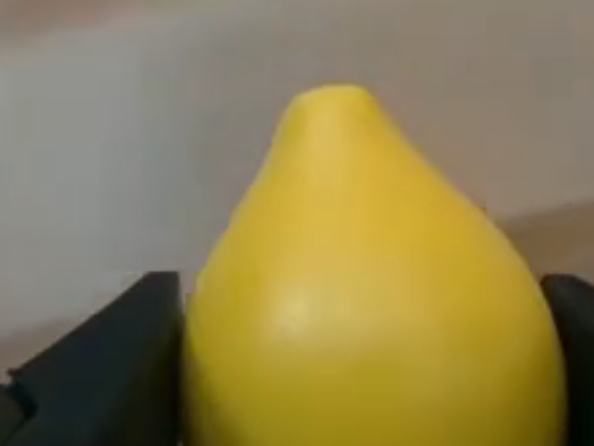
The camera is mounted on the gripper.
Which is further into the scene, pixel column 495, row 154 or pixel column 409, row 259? Pixel column 495, row 154
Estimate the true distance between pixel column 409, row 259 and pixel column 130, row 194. 6.2 centimetres
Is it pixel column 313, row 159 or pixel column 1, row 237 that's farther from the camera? Pixel column 1, row 237
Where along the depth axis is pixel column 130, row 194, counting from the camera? 14.1 centimetres
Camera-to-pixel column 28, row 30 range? 13.6 centimetres
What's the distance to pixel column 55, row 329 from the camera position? 15.5 centimetres
